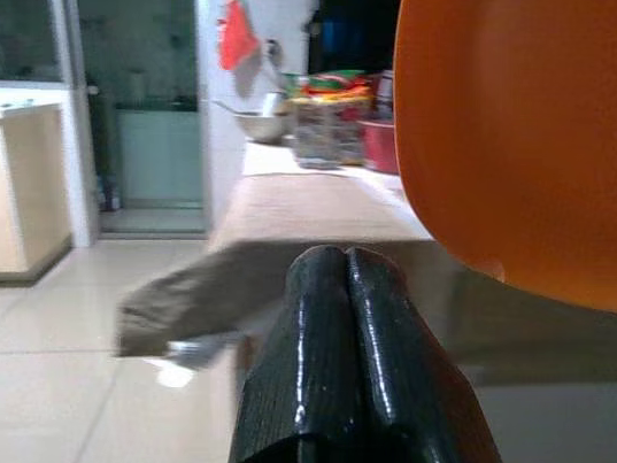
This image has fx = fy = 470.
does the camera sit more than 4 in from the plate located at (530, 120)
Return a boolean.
True

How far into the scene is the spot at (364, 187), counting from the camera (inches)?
Approximately 22.6 in.

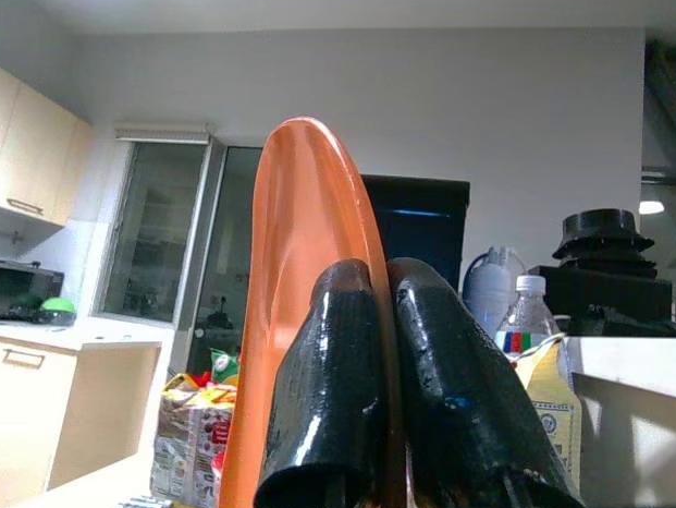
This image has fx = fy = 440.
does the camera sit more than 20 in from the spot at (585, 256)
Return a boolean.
True

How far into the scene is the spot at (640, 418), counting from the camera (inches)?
Approximately 14.5 in.

